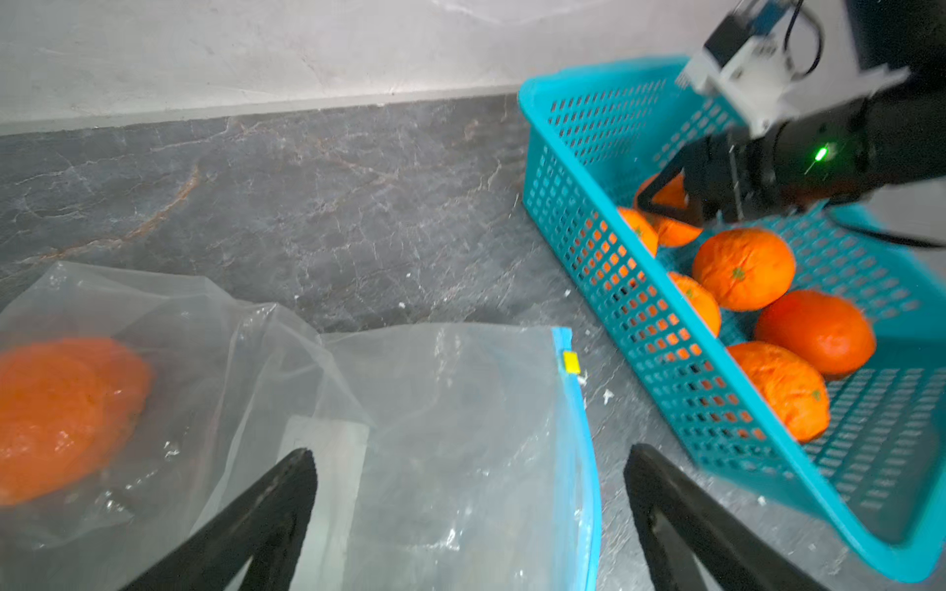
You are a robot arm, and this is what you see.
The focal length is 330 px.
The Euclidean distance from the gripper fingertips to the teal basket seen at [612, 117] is 0.356 metres.
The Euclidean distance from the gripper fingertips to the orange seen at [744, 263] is 0.311 metres.
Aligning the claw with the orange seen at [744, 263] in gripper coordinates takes 0.236 metres right and 0.028 metres down.
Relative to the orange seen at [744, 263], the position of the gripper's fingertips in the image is lower.
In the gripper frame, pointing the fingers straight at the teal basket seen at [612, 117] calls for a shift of 0.146 metres right and 0.075 metres up.
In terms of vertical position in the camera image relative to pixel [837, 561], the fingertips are further up.
